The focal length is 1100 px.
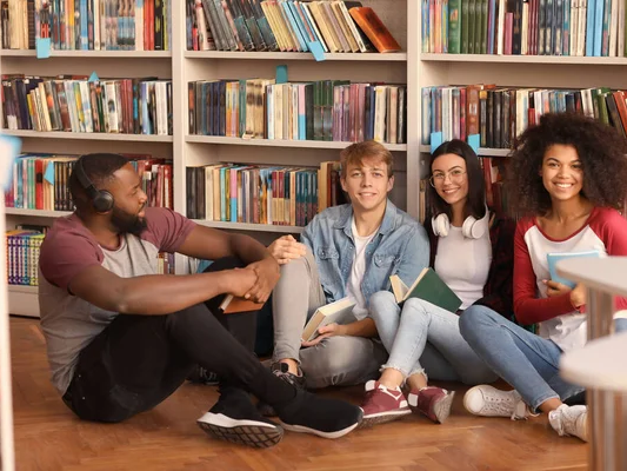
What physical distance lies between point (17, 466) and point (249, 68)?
2275 millimetres

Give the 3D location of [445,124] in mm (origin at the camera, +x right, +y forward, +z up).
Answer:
(495, 4118, 418)

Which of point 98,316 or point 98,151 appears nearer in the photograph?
point 98,316

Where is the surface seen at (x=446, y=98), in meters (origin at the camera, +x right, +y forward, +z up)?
(0.50, 4.10, 0.51)

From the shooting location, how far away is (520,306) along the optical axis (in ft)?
11.2

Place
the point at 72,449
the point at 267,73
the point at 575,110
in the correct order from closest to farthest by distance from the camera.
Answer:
the point at 72,449 → the point at 575,110 → the point at 267,73

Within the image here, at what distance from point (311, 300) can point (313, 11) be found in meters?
1.18

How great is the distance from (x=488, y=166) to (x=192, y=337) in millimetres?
1527

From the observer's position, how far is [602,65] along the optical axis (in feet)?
13.4

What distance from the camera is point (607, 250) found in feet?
11.0

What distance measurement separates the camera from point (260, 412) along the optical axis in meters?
3.33

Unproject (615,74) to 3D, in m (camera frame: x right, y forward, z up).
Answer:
(1.13, 4.08, 0.60)

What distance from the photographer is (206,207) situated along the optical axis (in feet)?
15.1

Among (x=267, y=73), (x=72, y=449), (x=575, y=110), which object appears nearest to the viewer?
(x=72, y=449)

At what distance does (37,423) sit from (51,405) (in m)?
0.18

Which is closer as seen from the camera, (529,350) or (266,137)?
(529,350)

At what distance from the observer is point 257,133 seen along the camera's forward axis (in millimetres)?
4470

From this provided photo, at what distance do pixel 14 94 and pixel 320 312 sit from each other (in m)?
2.01

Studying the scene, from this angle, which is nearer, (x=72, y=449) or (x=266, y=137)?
(x=72, y=449)

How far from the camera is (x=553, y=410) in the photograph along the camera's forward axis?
319cm

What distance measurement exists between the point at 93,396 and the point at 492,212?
1547 millimetres

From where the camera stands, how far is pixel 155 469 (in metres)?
2.95

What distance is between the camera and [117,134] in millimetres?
4682
